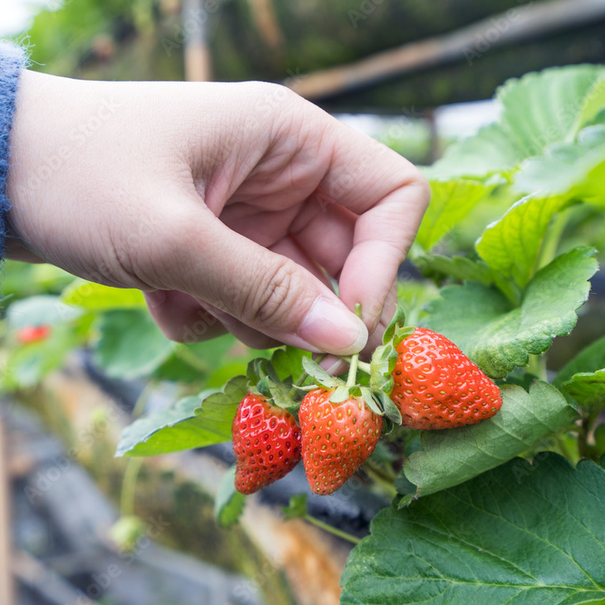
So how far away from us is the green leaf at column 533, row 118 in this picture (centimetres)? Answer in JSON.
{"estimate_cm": 32.5}

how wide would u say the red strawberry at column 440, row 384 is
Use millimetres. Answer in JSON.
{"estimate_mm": 31}

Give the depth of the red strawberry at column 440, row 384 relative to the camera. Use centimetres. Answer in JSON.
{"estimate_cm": 19.2}

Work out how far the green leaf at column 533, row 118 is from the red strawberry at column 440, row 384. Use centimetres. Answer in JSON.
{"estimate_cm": 18.1}

